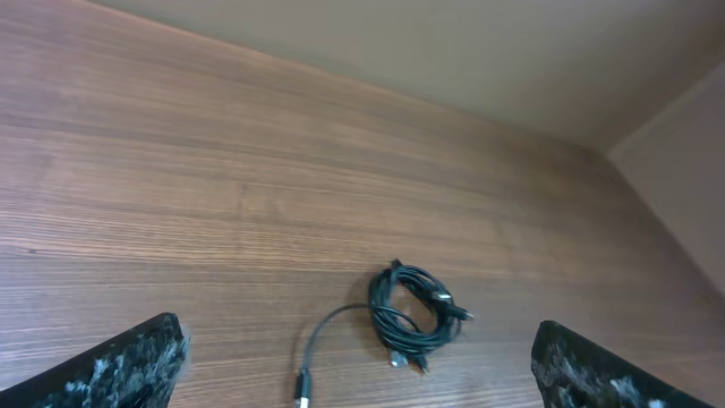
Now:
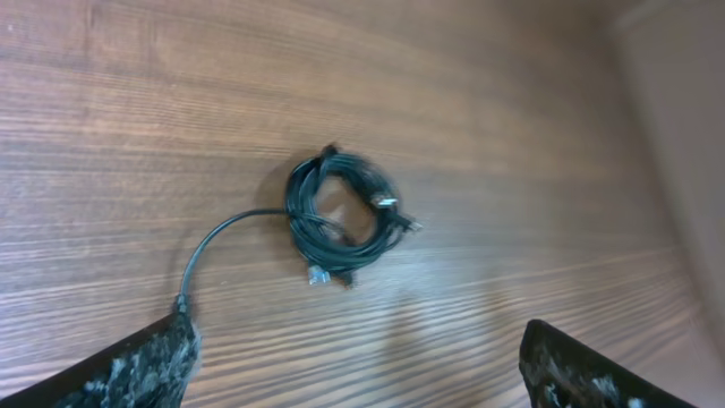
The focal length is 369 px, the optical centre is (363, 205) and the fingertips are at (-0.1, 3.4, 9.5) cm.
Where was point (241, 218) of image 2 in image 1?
[338, 311]
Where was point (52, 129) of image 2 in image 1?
[221, 257]
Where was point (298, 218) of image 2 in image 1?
[379, 310]
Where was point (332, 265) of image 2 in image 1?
[408, 348]
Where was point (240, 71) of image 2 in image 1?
[328, 216]
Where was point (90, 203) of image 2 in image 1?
[242, 303]
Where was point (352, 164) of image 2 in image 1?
[413, 274]
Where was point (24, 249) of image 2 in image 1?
[205, 334]
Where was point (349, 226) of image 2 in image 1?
[417, 319]
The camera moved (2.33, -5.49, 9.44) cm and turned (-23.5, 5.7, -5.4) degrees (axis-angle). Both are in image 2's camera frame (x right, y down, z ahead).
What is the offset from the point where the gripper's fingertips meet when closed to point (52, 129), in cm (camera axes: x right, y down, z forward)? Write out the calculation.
Match in image 1: (221, 257)
Lens distortion: small
With the camera's turn undone = (221, 257) rotated by (23.5, -5.7, 5.4) degrees = (173, 85)
Parallax in x = 173 − 52 = 121 px
Pixels from centre = 173 − 363 = -190 px
Depth = (focal length × move right − pixels from centre × move ahead) / parallax = (369 × 2.33 − (-190) × 9.44) / 121 = (859.77 − (-1793.6)) / 121 = 2653.37 / 121 = 21.9 cm
Right of the camera ≈ -18.7 cm
Down from the camera ≈ -4.5 cm
Offset = (right, down, depth) − fingertips = (-18.7, -4.5, 21.9) − (-0.1, 3.4, 9.5) = (-18.6, -7.9, 12.4) cm
Is that point where the fingertips would close? no
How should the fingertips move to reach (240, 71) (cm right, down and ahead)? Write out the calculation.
Match in image 1: (328, 216)
Lens distortion: small
With the camera's turn undone = (328, 216) rotated by (23.5, -5.7, 5.4) degrees = (292, 51)
Parallax in x = 292 − 240 = 52 px
Pixels from centre = 292 − 363 = -71 px
Depth = (focal length × move right − pixels from centre × move ahead) / parallax = (369 × 2.33 − (-71) × 9.44) / 52 = (859.77 − (-670.24)) / 52 = 1530.01 / 52 = 29.4 cm
Right of the camera = (x − centre x) × depth / focal length = (240 − 363) × 29.4 / 369 = -9.8 cm
Down from the camera = (y − centre y) × depth / focal length = (71 − 205) × 29.4 / 369 = -10.7 cm
Offset = (right, down, depth) − fingertips = (-9.8, -10.7, 29.4) − (-0.1, 3.4, 9.5) = (-9.7, -14.1, 19.9) cm
Is that point where the fingertips would close? no
